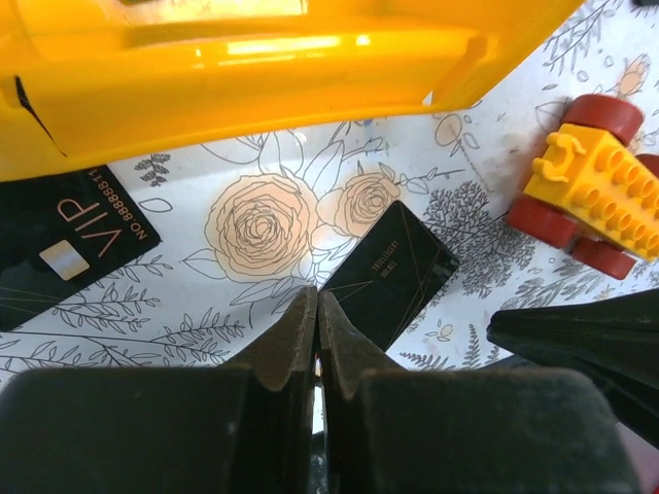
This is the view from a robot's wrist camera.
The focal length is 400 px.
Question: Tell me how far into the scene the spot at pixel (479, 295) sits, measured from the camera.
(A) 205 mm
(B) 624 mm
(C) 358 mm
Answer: A

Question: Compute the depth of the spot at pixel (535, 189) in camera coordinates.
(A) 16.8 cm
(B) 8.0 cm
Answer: A

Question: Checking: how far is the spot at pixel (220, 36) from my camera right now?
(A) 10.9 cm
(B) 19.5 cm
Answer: A

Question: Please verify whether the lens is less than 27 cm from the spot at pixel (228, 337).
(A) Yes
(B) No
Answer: A

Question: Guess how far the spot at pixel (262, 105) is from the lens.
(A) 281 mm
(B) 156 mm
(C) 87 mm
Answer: C

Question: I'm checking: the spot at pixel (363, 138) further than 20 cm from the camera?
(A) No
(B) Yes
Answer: A

